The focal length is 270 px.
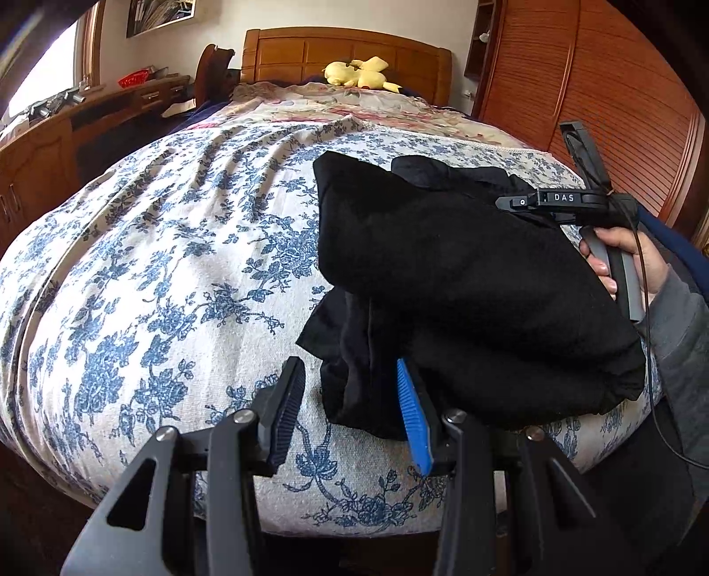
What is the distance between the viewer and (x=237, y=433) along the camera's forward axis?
6.4 cm

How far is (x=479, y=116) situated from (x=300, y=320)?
1.935 meters

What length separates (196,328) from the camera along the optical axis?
141 mm

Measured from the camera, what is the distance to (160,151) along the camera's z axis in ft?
1.423

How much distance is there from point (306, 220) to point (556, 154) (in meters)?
1.267

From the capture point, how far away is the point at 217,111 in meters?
0.819

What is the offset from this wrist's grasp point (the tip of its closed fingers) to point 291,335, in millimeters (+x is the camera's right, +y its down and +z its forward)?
(-34, -11, 22)

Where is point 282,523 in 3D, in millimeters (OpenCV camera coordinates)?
(-34, 112, 94)

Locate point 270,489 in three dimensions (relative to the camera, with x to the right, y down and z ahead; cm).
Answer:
(-3.7, 9.0, 9.8)

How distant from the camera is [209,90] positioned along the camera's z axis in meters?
0.885

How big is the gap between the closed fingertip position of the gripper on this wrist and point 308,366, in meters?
0.024

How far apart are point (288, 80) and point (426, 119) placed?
101.1cm

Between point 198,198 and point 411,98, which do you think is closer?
point 198,198

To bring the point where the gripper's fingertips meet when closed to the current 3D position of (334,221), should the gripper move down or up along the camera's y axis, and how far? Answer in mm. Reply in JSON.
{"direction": "up", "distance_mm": 68}

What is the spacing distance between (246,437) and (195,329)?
99 millimetres

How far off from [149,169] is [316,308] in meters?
0.461

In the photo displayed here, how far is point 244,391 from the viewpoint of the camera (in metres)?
0.119

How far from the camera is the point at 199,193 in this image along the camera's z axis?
0.995ft

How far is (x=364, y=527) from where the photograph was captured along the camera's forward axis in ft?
0.327

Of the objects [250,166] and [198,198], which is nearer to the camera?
[198,198]

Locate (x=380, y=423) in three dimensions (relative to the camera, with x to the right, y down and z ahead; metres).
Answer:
(0.013, 0.058, 0.113)

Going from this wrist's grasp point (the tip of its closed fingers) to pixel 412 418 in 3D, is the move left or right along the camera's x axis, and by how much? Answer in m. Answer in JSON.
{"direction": "right", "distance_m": 0.021}

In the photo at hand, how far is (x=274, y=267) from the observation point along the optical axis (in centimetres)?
20.9

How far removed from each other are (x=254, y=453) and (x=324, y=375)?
0.068 metres

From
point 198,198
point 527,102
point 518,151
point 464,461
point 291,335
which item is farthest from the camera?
point 527,102

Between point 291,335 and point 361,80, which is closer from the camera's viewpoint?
point 291,335

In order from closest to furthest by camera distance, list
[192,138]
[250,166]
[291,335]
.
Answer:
[291,335], [250,166], [192,138]
